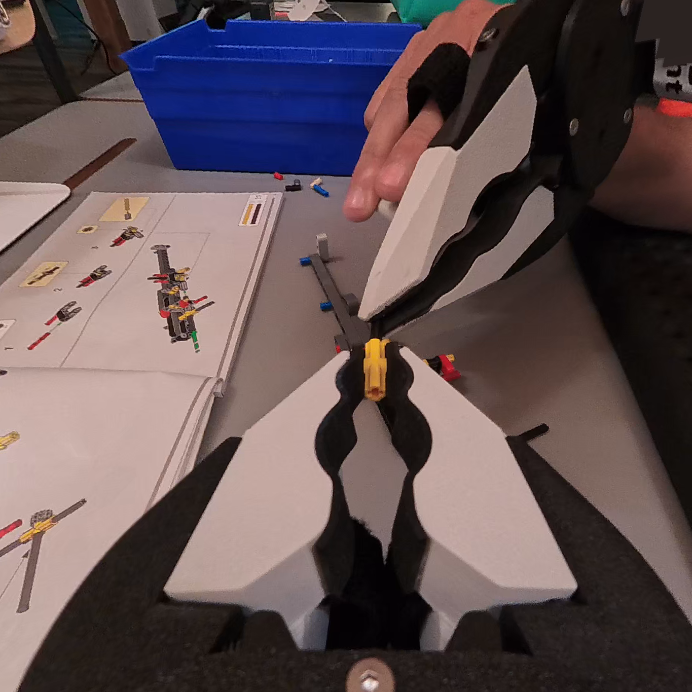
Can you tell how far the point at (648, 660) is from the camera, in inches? 1.8
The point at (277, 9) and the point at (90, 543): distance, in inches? 65.3
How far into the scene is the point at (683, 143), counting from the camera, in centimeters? 29.5
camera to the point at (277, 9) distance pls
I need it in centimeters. 143.0
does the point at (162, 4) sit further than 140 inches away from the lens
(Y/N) Y
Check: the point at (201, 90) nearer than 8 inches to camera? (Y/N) N
